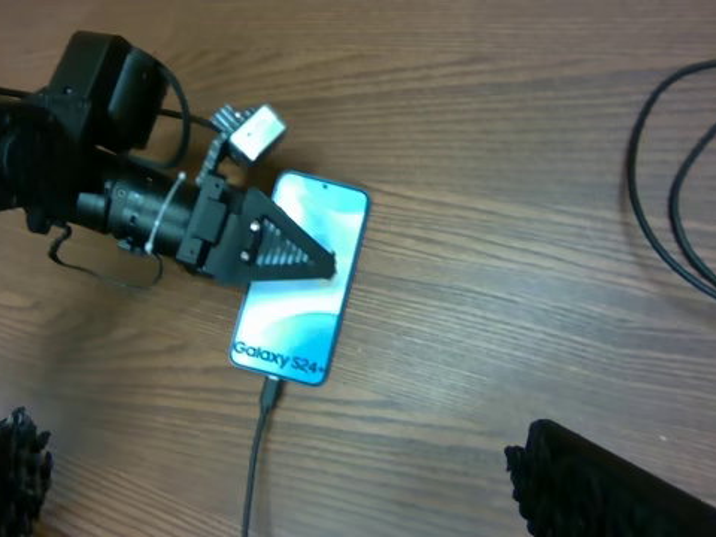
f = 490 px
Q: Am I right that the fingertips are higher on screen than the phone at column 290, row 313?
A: no
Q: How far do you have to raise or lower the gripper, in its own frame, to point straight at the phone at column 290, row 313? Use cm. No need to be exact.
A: down: 12 cm
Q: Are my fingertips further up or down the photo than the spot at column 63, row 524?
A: up
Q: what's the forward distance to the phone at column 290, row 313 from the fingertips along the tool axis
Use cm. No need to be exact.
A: 25 cm
